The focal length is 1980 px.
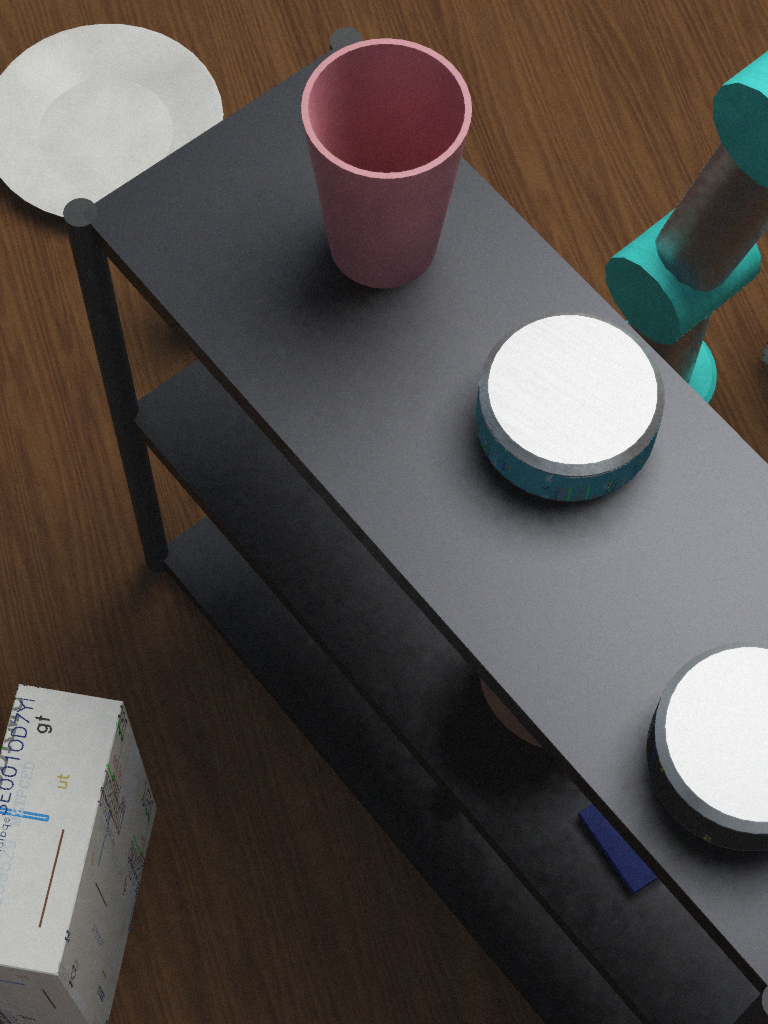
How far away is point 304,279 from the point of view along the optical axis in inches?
38.03

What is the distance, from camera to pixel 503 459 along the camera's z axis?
90.4 centimetres

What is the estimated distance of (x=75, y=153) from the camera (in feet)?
4.96

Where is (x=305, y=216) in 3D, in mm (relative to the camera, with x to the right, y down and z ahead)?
(-39, -146, 981)

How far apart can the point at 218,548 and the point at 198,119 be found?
0.36 meters

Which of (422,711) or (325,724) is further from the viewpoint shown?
(325,724)

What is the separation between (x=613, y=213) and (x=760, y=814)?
765 millimetres

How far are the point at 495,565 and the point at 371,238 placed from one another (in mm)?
161

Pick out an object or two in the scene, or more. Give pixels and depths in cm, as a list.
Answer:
- can (569,406): 89.9 cm
- plate (98,111): 152.7 cm

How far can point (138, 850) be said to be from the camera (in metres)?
1.25

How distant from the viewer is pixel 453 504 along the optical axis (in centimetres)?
91.6

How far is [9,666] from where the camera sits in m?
1.34

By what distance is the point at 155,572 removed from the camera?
1370mm

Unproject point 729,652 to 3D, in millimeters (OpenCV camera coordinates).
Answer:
(148, 60, 850)

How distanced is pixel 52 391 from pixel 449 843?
1.438 ft

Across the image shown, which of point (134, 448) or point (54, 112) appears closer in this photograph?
point (134, 448)

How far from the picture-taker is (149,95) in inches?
60.39

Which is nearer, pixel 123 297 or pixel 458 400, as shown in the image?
pixel 458 400
